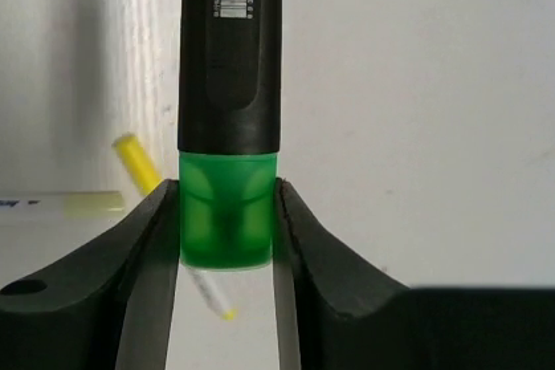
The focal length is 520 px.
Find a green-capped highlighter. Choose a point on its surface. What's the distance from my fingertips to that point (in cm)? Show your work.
Where the fingertips would meet: at (227, 191), depth ≈ 14.9 cm
Green-capped highlighter: at (229, 85), depth ≈ 13.2 cm
Forward = object depth − fingertip depth = 13.2 − 14.9 = -1.7 cm
Right of the fingertips ≈ 0.1 cm
Down from the fingertips ≈ -2.9 cm
Straight-line distance = √(forward² + right² + down²) = √((-1.7)² + 0.1² + (-2.9)²) = 3.4 cm
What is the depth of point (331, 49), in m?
0.303
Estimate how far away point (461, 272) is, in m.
0.379
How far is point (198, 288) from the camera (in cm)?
29.8
